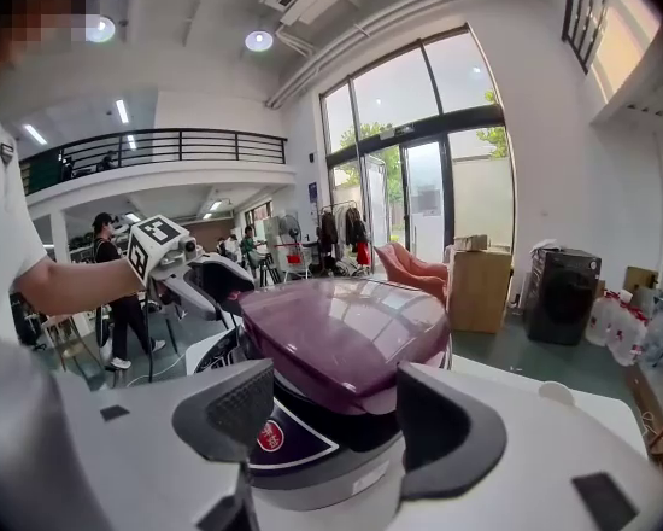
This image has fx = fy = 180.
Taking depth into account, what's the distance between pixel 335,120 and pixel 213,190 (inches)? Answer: Around 136.4 inches, point to point.
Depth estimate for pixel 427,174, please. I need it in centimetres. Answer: Looks like 263.8 centimetres.
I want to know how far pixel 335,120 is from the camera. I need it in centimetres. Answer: Depth: 361.2 centimetres.
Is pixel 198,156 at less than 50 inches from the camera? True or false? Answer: false
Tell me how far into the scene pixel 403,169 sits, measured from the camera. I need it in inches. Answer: That's 113.7 inches.
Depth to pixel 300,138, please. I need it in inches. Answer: Close to 159.6 inches.
